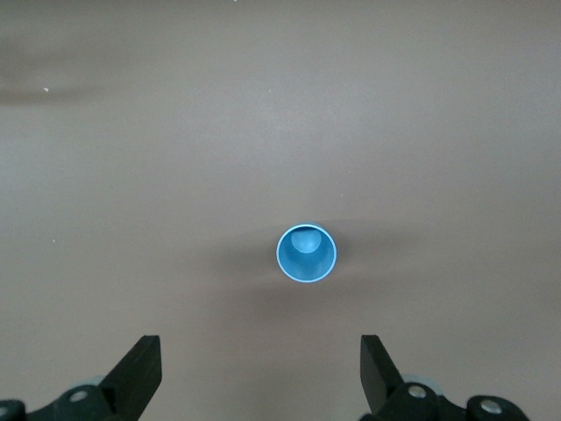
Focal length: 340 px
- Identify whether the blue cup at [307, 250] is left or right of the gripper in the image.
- Right, no doubt.
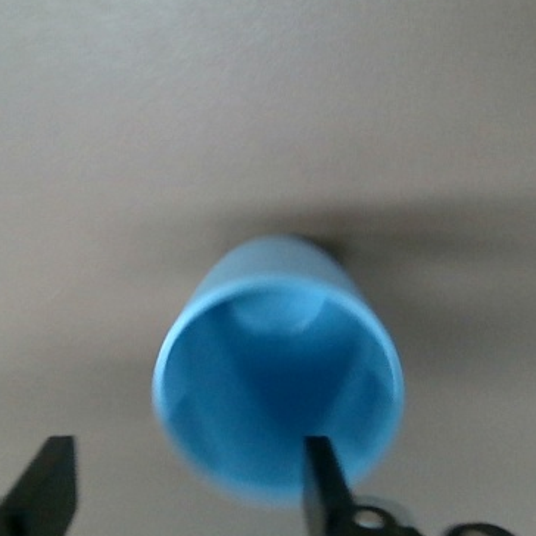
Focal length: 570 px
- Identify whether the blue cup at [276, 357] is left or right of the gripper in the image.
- Right, no doubt.
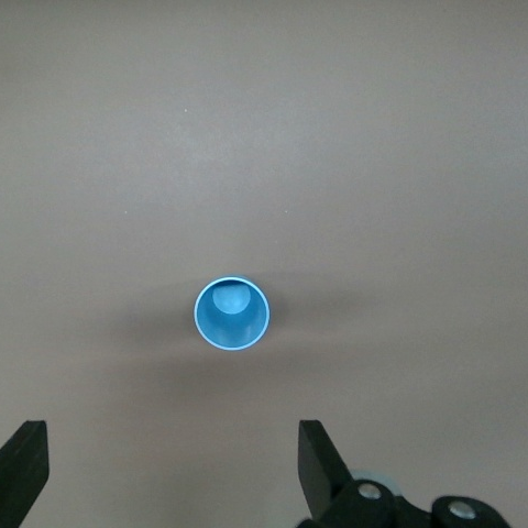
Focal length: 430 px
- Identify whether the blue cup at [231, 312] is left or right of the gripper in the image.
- Right, no doubt.
